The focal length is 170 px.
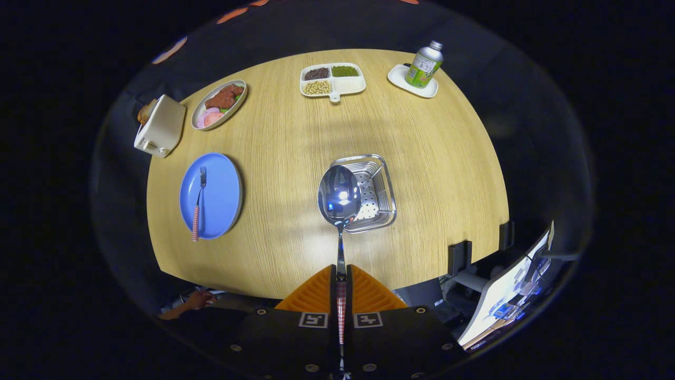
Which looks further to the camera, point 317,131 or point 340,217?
point 317,131

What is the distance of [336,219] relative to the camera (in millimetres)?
151

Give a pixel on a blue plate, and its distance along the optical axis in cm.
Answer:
(221,179), 30.2 cm

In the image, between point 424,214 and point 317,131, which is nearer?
point 424,214

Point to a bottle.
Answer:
(424, 65)

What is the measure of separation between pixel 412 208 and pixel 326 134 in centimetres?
22.6

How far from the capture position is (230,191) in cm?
29.8

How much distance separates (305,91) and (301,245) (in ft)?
1.229

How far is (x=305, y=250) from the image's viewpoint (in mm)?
291

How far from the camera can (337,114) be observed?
318 mm

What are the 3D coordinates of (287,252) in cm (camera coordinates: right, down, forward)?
(-10.0, 11.7, 29.2)

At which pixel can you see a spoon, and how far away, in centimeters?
(338, 196), 15.0 centimeters

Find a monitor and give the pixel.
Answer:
(503,295)

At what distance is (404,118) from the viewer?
1.026ft

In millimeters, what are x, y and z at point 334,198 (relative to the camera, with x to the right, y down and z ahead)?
(-7, 1, 150)

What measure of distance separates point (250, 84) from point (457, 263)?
735 mm

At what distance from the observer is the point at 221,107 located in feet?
1.044

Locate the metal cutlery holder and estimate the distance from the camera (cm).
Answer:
(379, 192), 28.1 cm

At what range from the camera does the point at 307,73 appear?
1.086ft

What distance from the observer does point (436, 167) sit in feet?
0.980

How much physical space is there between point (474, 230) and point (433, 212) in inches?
4.77

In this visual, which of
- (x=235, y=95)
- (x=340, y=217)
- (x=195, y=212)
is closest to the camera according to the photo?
(x=340, y=217)

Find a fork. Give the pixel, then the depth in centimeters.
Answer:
(199, 203), 30.0 centimeters
